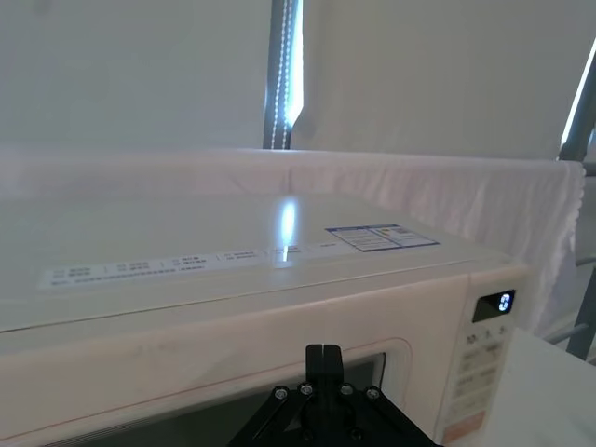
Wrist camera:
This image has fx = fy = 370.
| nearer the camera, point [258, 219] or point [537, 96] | Point [258, 219]. |
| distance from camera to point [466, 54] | 40 inches. |
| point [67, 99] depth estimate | 24 inches. |
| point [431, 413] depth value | 12 inches. |
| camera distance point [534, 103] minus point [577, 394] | 29 inches. |
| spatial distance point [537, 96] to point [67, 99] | 55 inches. |
